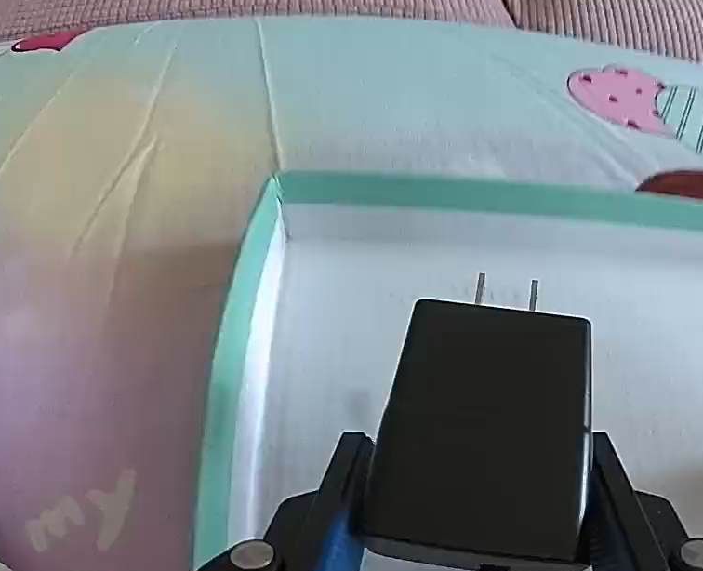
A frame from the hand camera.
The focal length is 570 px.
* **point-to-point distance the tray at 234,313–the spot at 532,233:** 10.1 centimeters.
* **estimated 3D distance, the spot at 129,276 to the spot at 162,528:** 8.7 centimeters.
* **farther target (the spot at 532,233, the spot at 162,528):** The spot at 532,233.
